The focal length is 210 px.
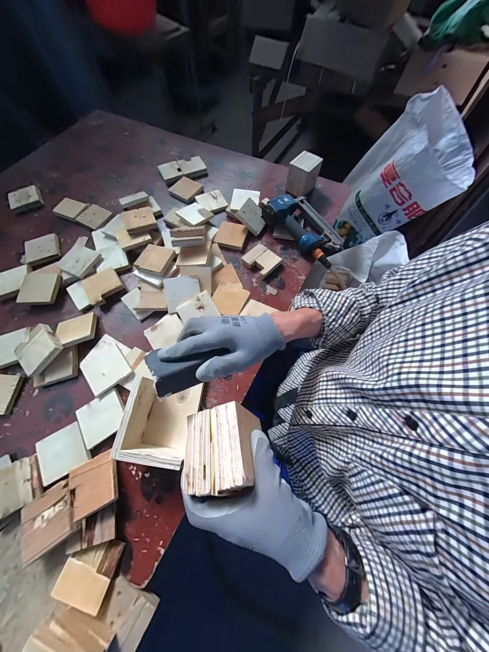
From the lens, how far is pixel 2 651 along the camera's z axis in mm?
335

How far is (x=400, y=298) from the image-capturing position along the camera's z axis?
0.865 ft

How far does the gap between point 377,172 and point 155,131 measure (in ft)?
3.281

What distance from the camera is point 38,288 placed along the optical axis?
0.546 metres

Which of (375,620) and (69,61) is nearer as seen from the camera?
(375,620)

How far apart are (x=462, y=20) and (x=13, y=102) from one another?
218.2 centimetres

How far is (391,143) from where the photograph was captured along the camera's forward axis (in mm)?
890

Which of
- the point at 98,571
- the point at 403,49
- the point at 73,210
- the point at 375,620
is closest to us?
the point at 375,620

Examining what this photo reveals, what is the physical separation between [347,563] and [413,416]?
0.170 m

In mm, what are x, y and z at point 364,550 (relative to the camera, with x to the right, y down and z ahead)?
(136, 255, 236)

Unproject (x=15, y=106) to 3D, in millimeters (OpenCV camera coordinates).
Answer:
(-1261, -1209, 1145)

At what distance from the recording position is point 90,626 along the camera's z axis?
0.334 metres

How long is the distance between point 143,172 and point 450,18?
4.776 ft

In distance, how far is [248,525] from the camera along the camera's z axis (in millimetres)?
218

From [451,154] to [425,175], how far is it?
176mm

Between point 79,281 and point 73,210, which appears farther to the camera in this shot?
point 73,210

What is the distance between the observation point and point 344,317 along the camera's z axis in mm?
335

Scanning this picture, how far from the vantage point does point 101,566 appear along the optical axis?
36.7 cm

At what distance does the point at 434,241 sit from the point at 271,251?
1353 millimetres

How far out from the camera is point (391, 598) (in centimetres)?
20.3

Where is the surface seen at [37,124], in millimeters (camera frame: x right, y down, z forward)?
(-1218, -1185, 1223)

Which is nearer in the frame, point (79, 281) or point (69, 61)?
point (79, 281)

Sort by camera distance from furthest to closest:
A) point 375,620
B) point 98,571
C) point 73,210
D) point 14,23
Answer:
point 14,23
point 73,210
point 98,571
point 375,620
